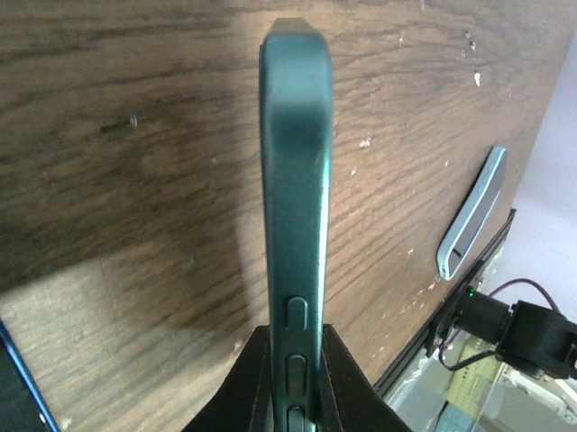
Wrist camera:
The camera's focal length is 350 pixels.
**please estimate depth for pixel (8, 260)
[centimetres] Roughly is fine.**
8

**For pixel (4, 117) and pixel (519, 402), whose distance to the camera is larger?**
pixel (519, 402)

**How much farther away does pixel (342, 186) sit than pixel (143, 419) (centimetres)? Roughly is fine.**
5

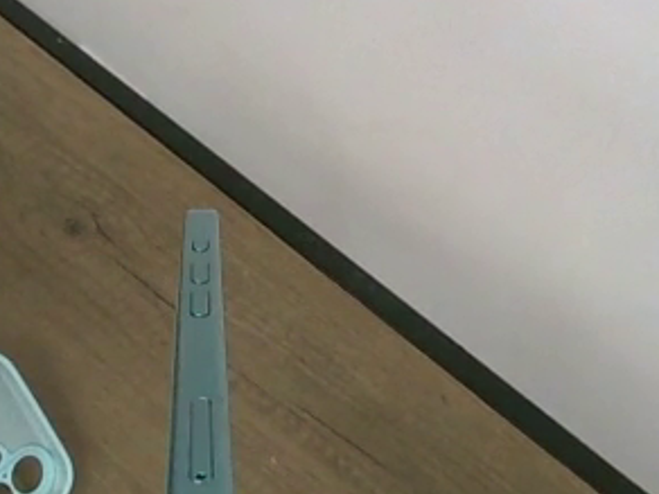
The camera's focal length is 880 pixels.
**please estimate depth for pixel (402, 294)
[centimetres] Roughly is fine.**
55

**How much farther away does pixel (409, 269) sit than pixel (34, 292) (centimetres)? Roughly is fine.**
11

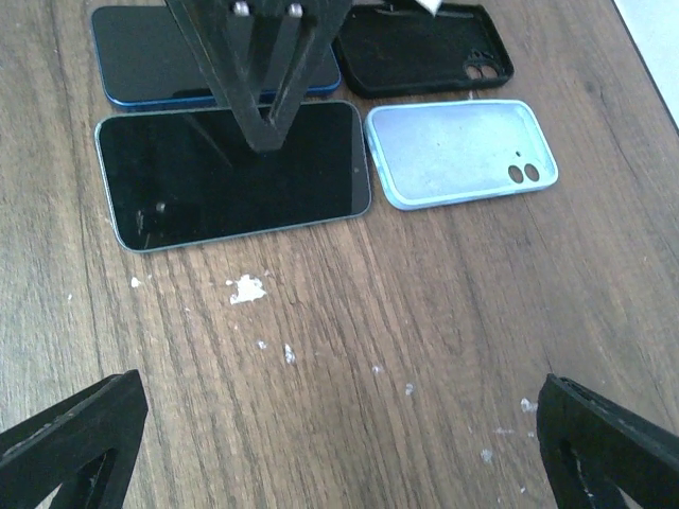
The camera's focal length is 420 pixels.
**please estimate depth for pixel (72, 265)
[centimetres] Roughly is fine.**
21

